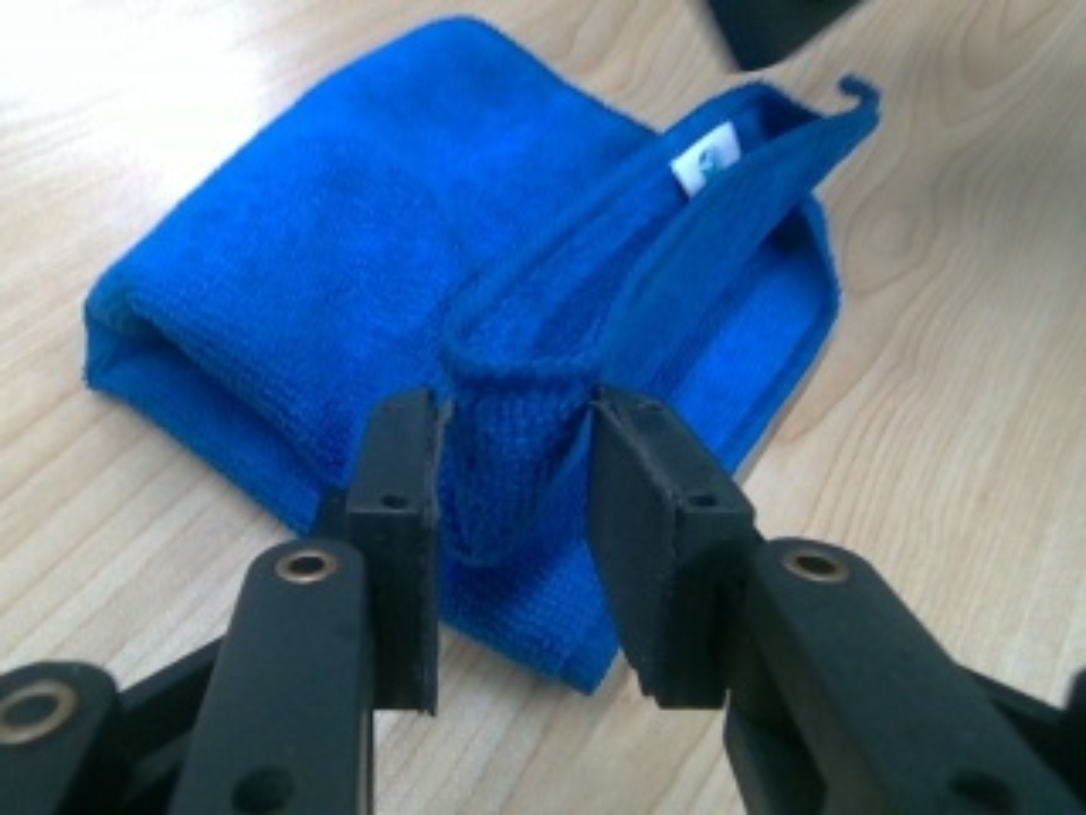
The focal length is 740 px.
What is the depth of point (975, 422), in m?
0.171
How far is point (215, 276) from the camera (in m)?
0.137
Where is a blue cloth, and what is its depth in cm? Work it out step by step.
Location: (449, 239)
Opposite edges: (287, 113), (763, 428)
Size in pixels = √((763 − 287)² + (428 − 113)²) = 571 px
Actual size ≈ 13.0 cm
Depth = focal length × actual size ÷ size in pixels = 740 × 13.0 ÷ 571 = 16.8 cm
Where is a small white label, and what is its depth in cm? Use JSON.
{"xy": [714, 151], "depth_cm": 16.9}
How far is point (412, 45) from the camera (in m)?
0.202
